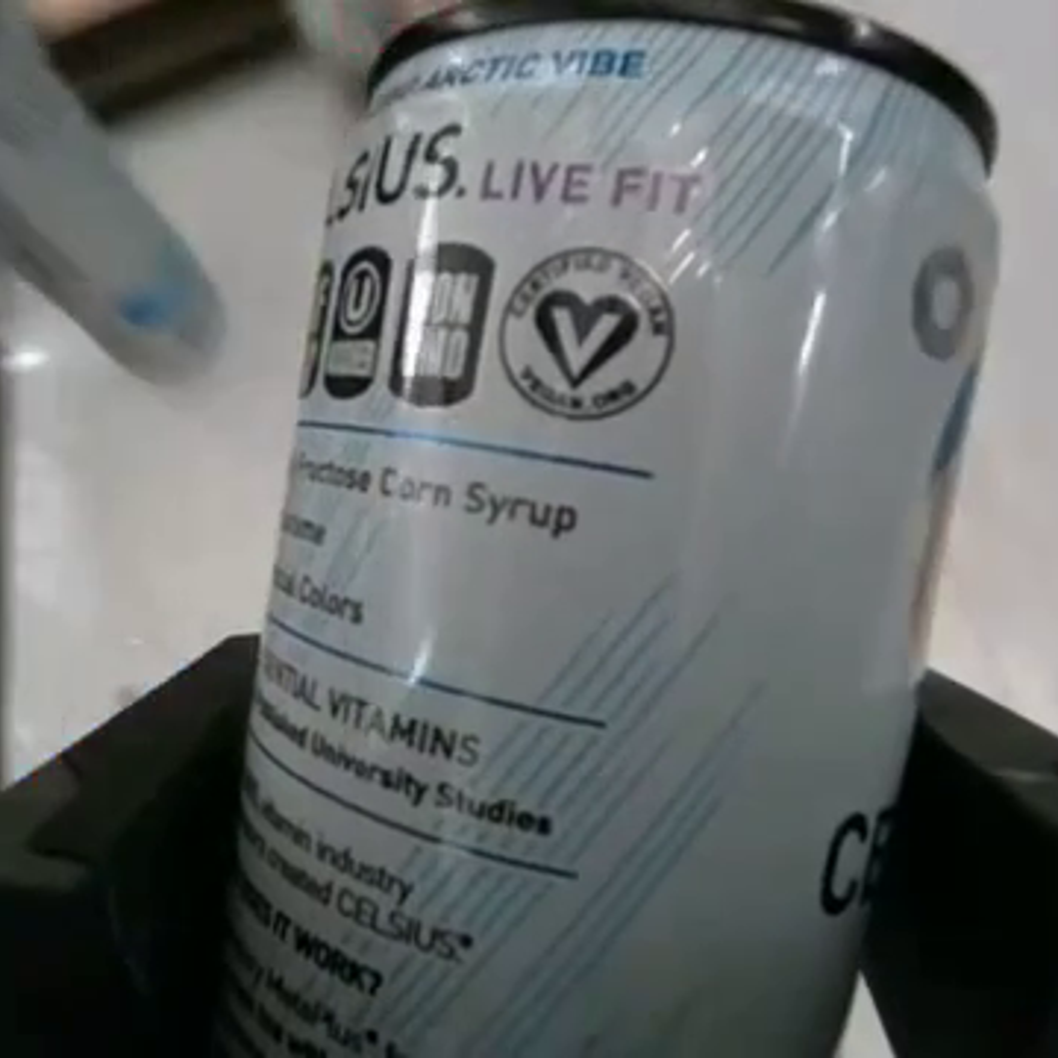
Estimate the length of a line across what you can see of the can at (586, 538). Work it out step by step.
Real size ≈ 5.1 cm
Edge pixels: (289, 494), (928, 590)
Size in the image = √((928 − 289)² + (590 − 494)²) = 646 px
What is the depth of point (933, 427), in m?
0.071
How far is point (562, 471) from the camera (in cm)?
6.5
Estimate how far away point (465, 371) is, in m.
0.068
